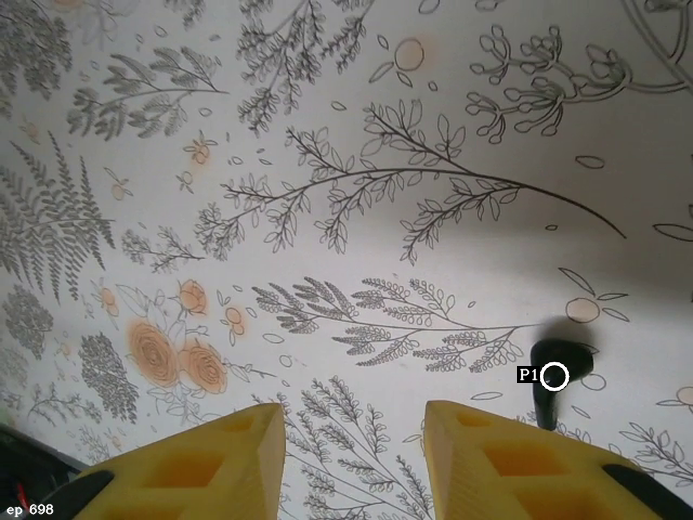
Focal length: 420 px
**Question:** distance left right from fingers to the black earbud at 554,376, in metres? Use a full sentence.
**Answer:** The arm's lateral step to align the jaws with the black earbud at 554,376 is 0.057 m to the right.

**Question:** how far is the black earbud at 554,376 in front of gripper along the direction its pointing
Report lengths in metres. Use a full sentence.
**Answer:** Only counting the approach direction, the black earbud at 554,376 is forward of the fingertip plane by 0.024 m.

